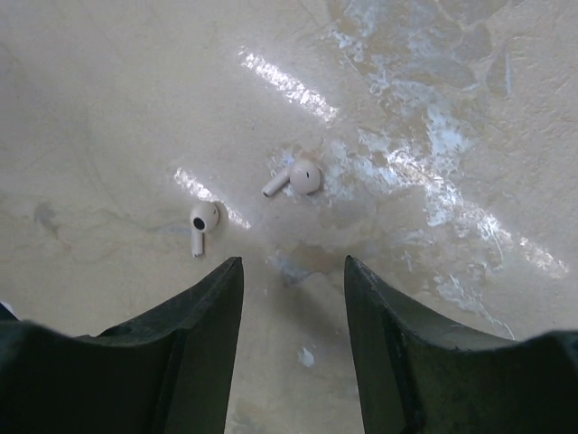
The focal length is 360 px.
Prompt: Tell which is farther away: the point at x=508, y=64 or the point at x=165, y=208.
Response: Between the point at x=508, y=64 and the point at x=165, y=208, the one lying at greater depth is the point at x=165, y=208.

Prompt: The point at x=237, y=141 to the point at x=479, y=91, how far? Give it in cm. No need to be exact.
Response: The direct distance between the point at x=237, y=141 and the point at x=479, y=91 works out to 12 cm.

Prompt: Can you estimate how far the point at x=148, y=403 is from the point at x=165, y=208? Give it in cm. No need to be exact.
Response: A straight line from the point at x=165, y=208 to the point at x=148, y=403 would be 16 cm long.

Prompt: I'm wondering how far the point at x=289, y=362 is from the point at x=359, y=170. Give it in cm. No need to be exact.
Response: Taking depth into account, the point at x=359, y=170 and the point at x=289, y=362 are 11 cm apart.

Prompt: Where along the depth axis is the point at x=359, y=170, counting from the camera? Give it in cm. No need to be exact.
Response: Seen from the camera, the point at x=359, y=170 lies at a depth of 18 cm.

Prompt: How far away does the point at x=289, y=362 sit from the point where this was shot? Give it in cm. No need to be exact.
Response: From where the picture was taken, the point at x=289, y=362 is about 19 cm away.

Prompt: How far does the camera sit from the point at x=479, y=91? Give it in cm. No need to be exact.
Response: Measured from the camera, the point at x=479, y=91 is 16 cm away.

